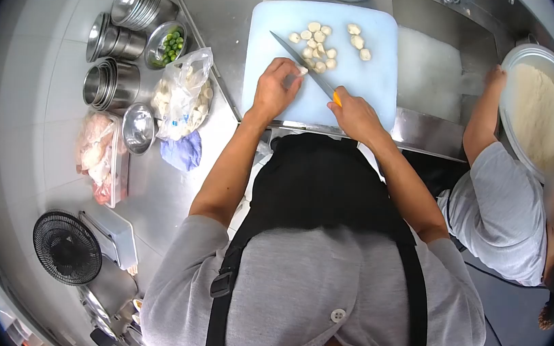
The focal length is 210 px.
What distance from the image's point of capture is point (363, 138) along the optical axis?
0.36 m

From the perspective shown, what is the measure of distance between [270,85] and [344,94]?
0.15 meters

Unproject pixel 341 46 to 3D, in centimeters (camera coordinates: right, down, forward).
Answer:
(15.7, -31.1, 42.7)

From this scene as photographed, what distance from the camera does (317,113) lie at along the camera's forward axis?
483 millimetres

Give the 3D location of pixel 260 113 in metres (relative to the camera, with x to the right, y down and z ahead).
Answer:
(-0.034, -0.124, 0.420)

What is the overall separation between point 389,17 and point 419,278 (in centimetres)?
57.8

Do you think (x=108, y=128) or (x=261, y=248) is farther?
(x=108, y=128)

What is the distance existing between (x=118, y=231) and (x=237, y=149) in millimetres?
749

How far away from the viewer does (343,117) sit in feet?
1.28

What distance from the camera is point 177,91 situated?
1.203ft

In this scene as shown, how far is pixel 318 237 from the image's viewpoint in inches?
7.57

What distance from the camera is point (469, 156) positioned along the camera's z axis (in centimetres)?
29.9

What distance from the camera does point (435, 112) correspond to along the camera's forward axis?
654 millimetres

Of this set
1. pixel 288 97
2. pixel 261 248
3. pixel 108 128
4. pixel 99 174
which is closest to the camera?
pixel 261 248

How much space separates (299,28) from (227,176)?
0.40 m

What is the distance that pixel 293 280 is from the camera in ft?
0.51

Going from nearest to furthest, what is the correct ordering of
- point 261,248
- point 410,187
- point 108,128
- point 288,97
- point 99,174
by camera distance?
point 261,248 < point 410,187 < point 288,97 < point 108,128 < point 99,174

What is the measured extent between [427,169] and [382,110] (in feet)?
0.90

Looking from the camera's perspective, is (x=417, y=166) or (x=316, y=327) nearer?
(x=316, y=327)

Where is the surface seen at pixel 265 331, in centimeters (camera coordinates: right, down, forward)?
(-0.9, 11.6, 12.1)

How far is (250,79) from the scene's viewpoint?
494 mm

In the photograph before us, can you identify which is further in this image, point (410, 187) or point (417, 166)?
point (417, 166)

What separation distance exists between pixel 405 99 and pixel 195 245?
34.03 inches
